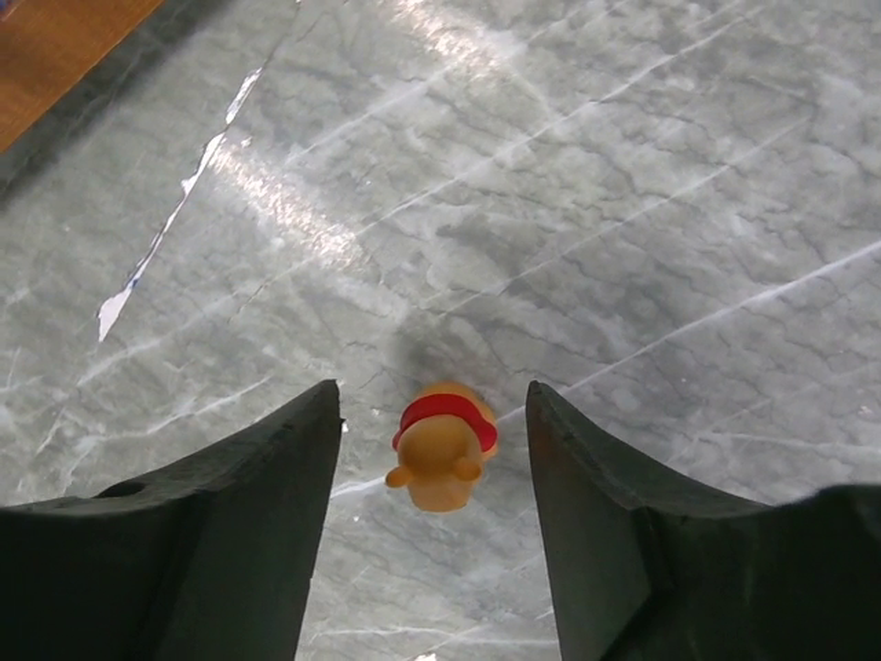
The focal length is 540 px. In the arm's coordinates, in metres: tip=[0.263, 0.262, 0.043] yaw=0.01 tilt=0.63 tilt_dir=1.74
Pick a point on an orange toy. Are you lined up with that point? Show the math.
Orange toy: at (443, 452)
Spot straight below the gripper: (446, 360)
Offset right in the image ≈ 0.005 m
Offset up in the image ≈ -0.011 m
Image right, in the arm's axes = (cos(yaw), sin(yaw)) = (cos(0.01), sin(0.01)) = (1.000, 0.010)
Image up, in the arm's axes = (-sin(yaw), cos(yaw)) = (-0.010, 1.000)
Move = offset right · image right + offset up · image up = 0.005 · (1.000, 0.010) + (-0.011) · (-0.010, 1.000) = (0.005, -0.011) m
New position = tip + move = (0.263, 0.262) + (0.005, -0.011) = (0.268, 0.251) m
Length of the move = √(0.005² + (-0.011)²) = 0.012 m
Lined up (within 0.02 m)? 0.012 < 0.02, so yes
